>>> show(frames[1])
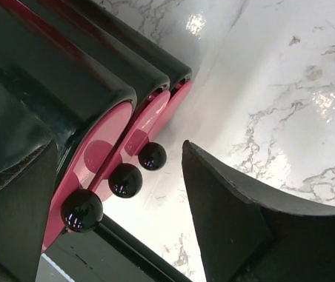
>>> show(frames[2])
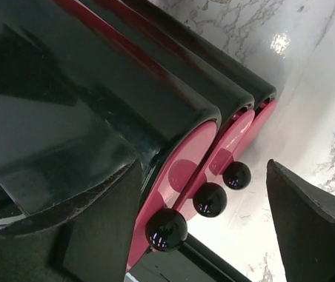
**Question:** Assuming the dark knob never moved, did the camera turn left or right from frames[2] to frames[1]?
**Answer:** Right

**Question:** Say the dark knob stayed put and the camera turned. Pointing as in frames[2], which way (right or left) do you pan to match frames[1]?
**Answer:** Right

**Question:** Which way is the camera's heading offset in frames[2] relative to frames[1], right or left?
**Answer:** Left

